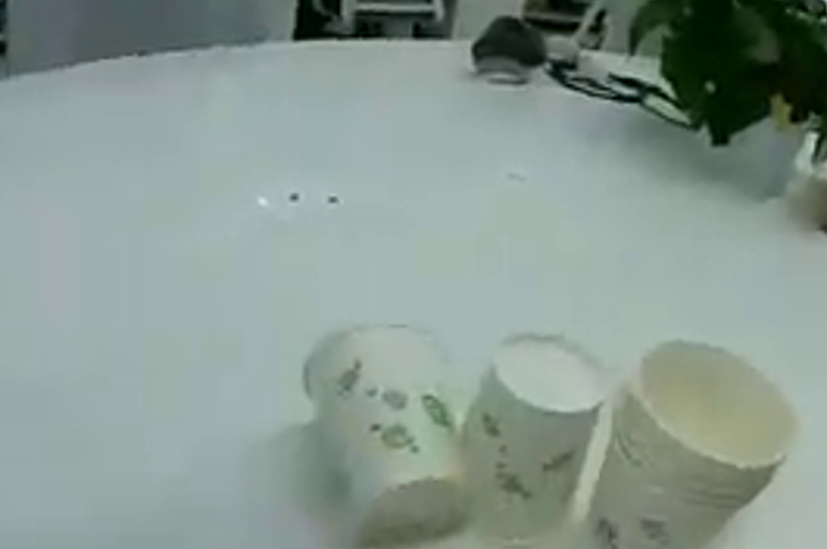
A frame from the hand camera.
Planning a pinch grasp: is the white paper cup @ (538,407) narrower than the 10 centimetres finger gap? True or false?
Answer: True
What depth does the camera see the white paper cup @ (538,407) at?
Answer: 27.3 centimetres
Measure longest side of the white paper cup @ (538,407).
Answer: 9.8 centimetres
